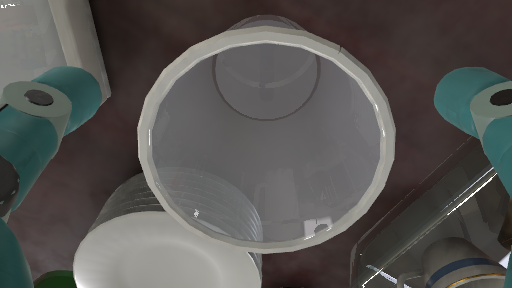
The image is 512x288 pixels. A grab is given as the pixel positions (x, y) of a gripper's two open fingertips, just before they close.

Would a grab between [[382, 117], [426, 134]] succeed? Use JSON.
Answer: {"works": false, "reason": "finger_hits_object"}

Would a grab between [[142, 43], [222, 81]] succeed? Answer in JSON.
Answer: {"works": true}

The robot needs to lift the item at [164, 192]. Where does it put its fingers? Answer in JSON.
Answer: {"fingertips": [[333, 129], [400, 130]]}

